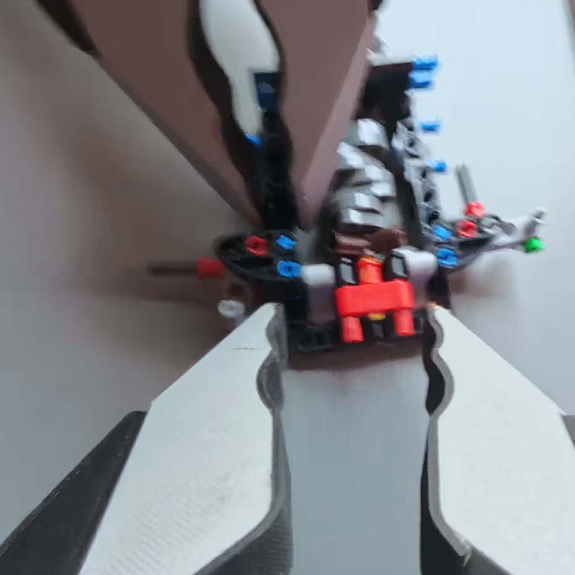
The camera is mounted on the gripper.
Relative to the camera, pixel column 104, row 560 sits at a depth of 0.066 m.
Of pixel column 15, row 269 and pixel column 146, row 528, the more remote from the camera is pixel column 15, row 269.
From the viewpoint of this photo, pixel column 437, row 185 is 0.186 m away.
